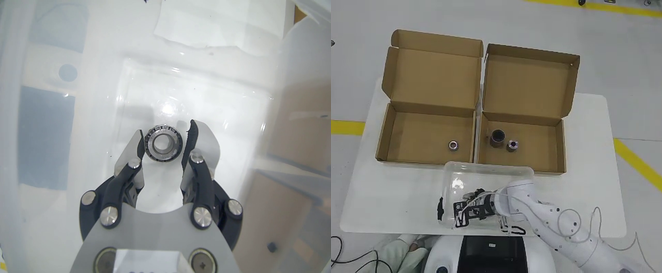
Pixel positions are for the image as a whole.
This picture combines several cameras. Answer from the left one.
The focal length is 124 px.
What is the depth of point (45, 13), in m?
0.116
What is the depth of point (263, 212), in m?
0.120
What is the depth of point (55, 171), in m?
0.136
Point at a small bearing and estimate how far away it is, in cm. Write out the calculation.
Position in the image: (163, 147)
Opposite edges: (163, 124), (163, 162)
Size in pixels = 162 - 124 = 38 px
Real size: about 3.7 cm
Depth = focal length * real size / size in pixels = 124 * 3.7 / 38 = 12.1 cm
